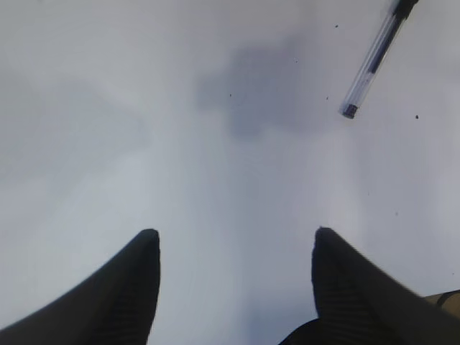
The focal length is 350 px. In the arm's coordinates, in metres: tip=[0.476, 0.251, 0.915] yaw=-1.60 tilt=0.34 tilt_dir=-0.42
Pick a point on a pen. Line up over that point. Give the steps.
Pen: pixel (395, 19)
Spot straight below the gripper: (208, 194)
Offset right in the picture ≈ 0.138 m
Offset up in the picture ≈ 0.129 m
Picture right, in the arm's axes = (cos(yaw), sin(yaw)) = (cos(-1.60), sin(-1.60)) = (-0.029, -1.000)
Picture up, in the arm's axes = (-sin(yaw), cos(yaw)) = (1.000, -0.029)
Move = offset right · picture right + offset up · picture up = 0.138 · (-0.029, -1.000) + 0.129 · (1.000, -0.029) = (0.125, -0.142) m
New position = tip + move = (0.476, 0.251) + (0.125, -0.142) = (0.601, 0.109) m
Length of the move = √(0.125² + (-0.142)²) = 0.189 m
Lined up to begin with (within 0.02 m)? 0.189 ≥ 0.02, so no
